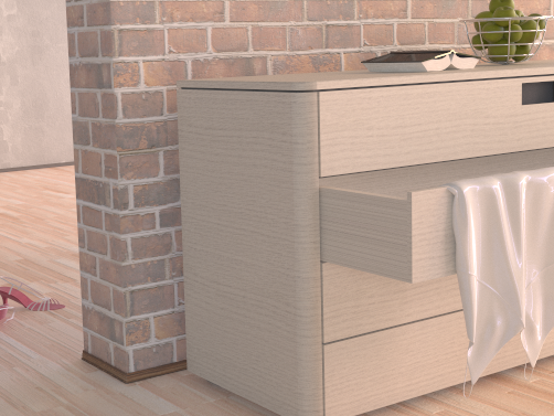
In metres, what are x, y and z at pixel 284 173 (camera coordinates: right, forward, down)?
(0.01, 1.67, -0.06)

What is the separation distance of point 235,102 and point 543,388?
82 cm

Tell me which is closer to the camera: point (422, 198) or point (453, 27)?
point (422, 198)

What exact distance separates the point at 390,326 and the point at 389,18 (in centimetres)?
85

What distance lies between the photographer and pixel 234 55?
2.06m

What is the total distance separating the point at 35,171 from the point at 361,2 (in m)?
3.67

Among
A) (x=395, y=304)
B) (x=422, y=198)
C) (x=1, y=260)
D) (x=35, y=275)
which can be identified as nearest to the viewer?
(x=422, y=198)

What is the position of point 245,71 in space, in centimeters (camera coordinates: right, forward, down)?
(-7, 208, -29)

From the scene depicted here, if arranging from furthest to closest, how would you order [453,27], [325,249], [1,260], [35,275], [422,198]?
1. [1,260]
2. [35,275]
3. [453,27]
4. [325,249]
5. [422,198]

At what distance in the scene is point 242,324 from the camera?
1.82 meters

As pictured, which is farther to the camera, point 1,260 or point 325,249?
point 1,260

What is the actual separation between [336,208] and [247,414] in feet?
1.49

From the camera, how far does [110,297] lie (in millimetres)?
2011

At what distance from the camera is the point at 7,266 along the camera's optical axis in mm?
3091

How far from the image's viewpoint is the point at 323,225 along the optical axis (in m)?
1.65

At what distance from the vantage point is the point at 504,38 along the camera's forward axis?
7.43 feet

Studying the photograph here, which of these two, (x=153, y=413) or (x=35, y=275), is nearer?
(x=153, y=413)

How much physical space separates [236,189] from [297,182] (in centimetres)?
18

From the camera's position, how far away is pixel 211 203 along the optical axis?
1860mm

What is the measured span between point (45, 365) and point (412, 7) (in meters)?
1.19

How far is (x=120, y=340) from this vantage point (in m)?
2.00

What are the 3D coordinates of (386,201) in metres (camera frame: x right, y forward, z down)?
(0.17, 1.53, -0.01)

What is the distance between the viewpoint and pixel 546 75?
1983 mm
